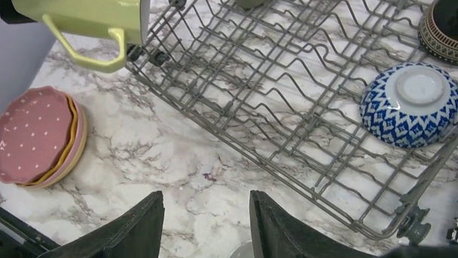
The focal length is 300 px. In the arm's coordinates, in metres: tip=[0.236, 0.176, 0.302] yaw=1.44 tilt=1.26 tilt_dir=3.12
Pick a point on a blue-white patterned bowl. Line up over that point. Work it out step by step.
Blue-white patterned bowl: pixel (408, 105)
Going straight down, the gripper lands at: (283, 245)
Gap right in the picture ≈ 0.172 m
Gap up in the picture ≈ 0.151 m
Picture right, in the arm's axes = (cos(yaw), sin(yaw)) = (cos(1.44), sin(1.44)) = (0.130, 0.991)
Picture up, in the arm's axes = (-sin(yaw), cos(yaw)) = (-0.991, 0.130)
Move = gap right * picture right + gap up * picture up = 0.172 * (0.130, 0.991) + 0.151 * (-0.991, 0.130) = (-0.127, 0.190) m
Goal = tip + move = (0.236, 0.176) + (-0.127, 0.190) = (0.109, 0.366) m
Length of the move = sqrt((-0.127)^2 + 0.190^2) = 0.229 m
Lined up already (within 0.02 m)? 0.229 >= 0.02, so no
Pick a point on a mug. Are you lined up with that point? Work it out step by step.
Mug: pixel (99, 7)
Going straight down, the gripper lands at: (283, 245)
Gap right in the picture ≈ -0.099 m
Gap up in the picture ≈ 0.172 m
Picture right, in the arm's axes = (cos(yaw), sin(yaw)) = (cos(1.44), sin(1.44)) = (0.130, 0.991)
Picture up, in the arm's axes = (-sin(yaw), cos(yaw)) = (-0.991, 0.130)
Move = gap right * picture right + gap up * picture up = -0.099 * (0.130, 0.991) + 0.172 * (-0.991, 0.130) = (-0.183, -0.076) m
Goal = tip + move = (0.236, 0.176) + (-0.183, -0.076) = (0.053, 0.100) m
Length of the move = sqrt((-0.183)^2 + (-0.076)^2) = 0.198 m
Lined up (within 0.02 m)? 0.198 >= 0.02, so no
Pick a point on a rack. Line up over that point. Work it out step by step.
Rack: pixel (273, 76)
Going straight down, the gripper lands at: (283, 245)
Gap right in the picture ≈ 0.008 m (measured parallel to the ground, though from here the point appears left of the landing spot)
Gap up in the picture ≈ 0.268 m
Picture right, in the arm's axes = (cos(yaw), sin(yaw)) = (cos(1.44), sin(1.44)) = (0.130, 0.991)
Picture up, in the arm's axes = (-sin(yaw), cos(yaw)) = (-0.991, 0.130)
Move = gap right * picture right + gap up * picture up = 0.008 * (0.130, 0.991) + 0.268 * (-0.991, 0.130) = (-0.265, 0.043) m
Goal = tip + move = (0.236, 0.176) + (-0.265, 0.043) = (-0.029, 0.219) m
Length of the move = sqrt((-0.265)^2 + 0.043^2) = 0.268 m
Lined up already (within 0.02 m)? 0.268 >= 0.02, so no
